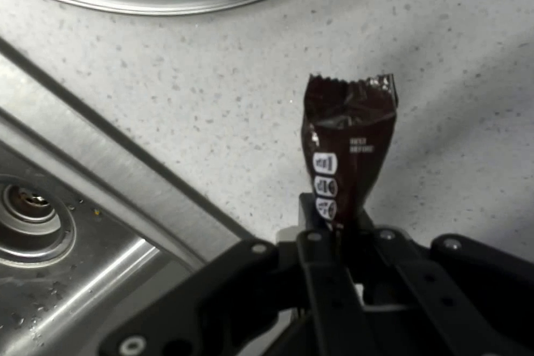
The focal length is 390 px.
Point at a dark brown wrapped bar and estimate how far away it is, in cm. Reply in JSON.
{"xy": [348, 130], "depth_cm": 12.5}
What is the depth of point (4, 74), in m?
0.182
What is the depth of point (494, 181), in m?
0.232
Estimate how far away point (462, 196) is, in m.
0.237
